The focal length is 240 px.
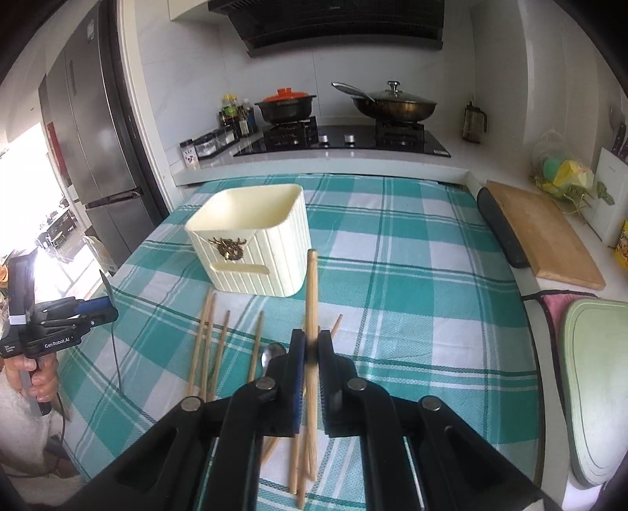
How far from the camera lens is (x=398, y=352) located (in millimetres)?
275

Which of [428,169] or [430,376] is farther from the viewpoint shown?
[428,169]

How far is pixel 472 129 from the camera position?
0.743 meters

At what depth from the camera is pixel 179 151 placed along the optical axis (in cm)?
80.1

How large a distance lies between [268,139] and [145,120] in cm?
49.6

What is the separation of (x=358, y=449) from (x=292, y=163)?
2.297 feet

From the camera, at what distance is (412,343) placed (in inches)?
11.04

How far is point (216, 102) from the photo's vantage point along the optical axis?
3.036ft

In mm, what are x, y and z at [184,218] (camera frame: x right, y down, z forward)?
(-358, -152, 613)

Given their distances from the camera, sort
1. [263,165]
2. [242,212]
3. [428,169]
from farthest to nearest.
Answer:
[263,165] > [428,169] > [242,212]

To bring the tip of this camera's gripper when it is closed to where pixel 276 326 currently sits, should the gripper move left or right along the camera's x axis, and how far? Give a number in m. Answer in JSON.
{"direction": "left", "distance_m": 0.047}

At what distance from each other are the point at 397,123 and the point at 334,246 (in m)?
0.606

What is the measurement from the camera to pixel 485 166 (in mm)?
551

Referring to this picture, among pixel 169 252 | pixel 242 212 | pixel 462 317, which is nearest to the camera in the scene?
pixel 462 317

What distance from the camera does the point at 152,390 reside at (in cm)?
26.1

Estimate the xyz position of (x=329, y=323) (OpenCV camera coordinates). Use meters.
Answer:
(0.027, 0.070, 0.322)

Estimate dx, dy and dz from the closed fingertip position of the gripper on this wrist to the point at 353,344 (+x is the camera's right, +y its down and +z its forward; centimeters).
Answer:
(5.4, 5.6, 16.4)

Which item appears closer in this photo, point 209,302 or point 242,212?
point 209,302

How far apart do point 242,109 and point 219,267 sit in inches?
41.19

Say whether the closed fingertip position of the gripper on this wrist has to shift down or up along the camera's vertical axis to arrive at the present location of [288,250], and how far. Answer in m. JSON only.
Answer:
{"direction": "up", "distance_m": 0.064}

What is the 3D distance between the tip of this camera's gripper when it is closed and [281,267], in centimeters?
19.8

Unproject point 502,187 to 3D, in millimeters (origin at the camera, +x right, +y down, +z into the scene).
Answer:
(455, -197, 405)

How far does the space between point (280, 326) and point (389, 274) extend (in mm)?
187

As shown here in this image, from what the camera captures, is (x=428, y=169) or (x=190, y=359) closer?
(x=190, y=359)

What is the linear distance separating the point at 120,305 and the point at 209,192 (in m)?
0.466

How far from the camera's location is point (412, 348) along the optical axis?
0.276 meters

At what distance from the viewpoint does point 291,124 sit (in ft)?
2.736
